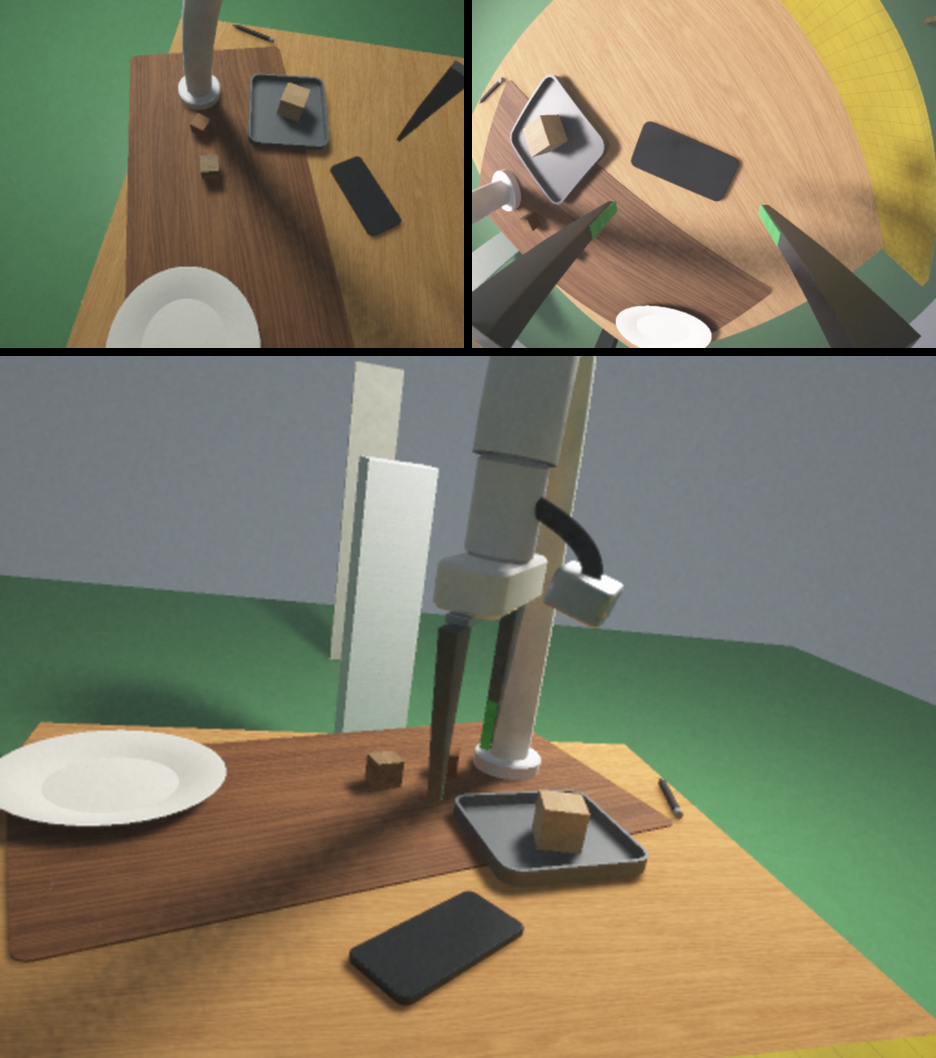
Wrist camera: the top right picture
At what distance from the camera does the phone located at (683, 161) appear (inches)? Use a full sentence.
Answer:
The phone located at (683, 161) is at a depth of 11.8 inches.
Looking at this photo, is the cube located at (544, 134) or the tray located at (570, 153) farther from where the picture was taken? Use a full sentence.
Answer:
From the camera's viewpoint, the farther of the cube located at (544, 134) and the tray located at (570, 153) is the tray.
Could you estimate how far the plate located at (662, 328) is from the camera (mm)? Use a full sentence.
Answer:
Relative to the camera, the plate located at (662, 328) sits at a depth of 402 millimetres.
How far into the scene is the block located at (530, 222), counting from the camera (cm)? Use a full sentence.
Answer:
Relative to the camera, the block located at (530, 222) sits at a depth of 31.1 centimetres.
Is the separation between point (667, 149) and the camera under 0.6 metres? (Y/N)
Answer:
Y.
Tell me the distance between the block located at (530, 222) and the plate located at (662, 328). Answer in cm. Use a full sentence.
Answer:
In the real scene, the block located at (530, 222) and the plate located at (662, 328) are separated by 37.4 centimetres, point to point.
